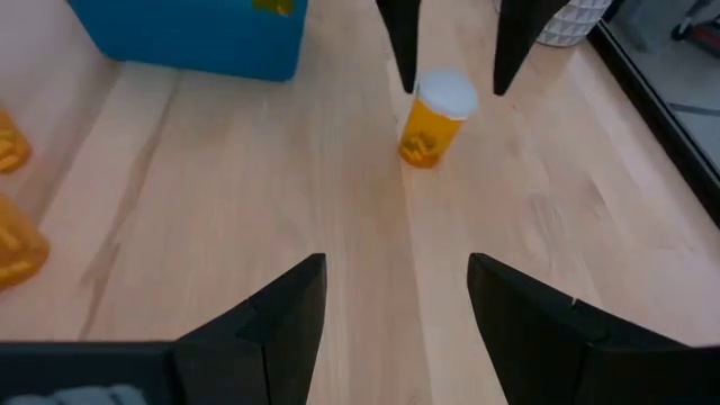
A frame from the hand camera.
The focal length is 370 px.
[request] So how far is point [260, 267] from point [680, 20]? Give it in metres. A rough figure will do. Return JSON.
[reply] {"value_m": 3.67}
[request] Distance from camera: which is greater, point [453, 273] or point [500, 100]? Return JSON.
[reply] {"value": "point [500, 100]"}
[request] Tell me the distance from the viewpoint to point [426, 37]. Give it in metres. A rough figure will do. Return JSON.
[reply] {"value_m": 0.42}
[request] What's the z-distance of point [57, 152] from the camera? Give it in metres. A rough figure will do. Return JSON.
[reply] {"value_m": 0.25}
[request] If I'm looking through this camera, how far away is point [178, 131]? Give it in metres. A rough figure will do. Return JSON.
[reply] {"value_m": 0.28}
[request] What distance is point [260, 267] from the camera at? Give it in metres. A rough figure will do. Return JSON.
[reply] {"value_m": 0.23}
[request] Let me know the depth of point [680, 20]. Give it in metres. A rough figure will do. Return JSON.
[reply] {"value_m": 2.65}
